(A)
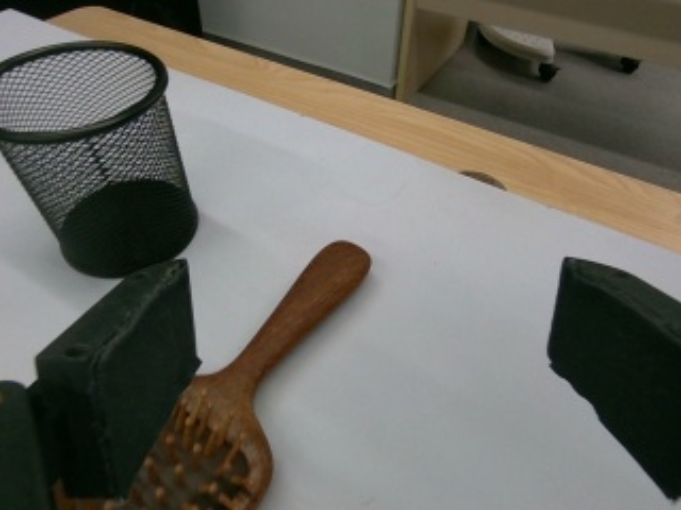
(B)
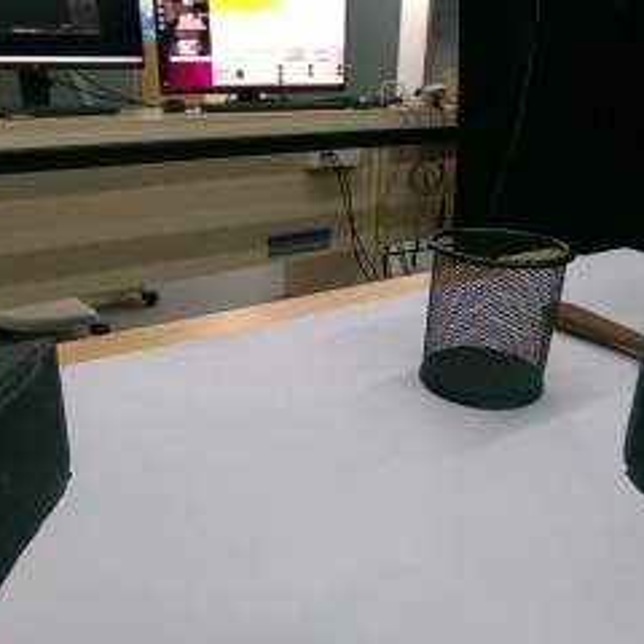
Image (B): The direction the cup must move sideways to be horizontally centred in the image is left.
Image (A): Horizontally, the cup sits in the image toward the left.
